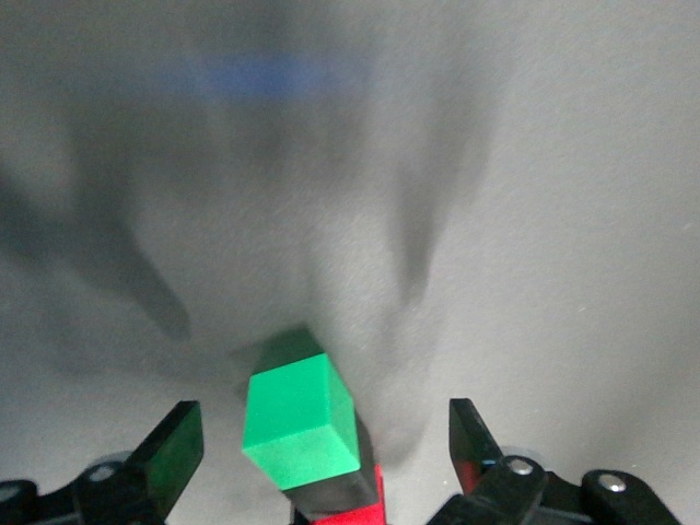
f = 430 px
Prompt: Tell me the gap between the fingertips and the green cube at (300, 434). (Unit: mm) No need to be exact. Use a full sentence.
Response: The distance separating the green cube at (300, 434) from the fingertips is 21 millimetres.

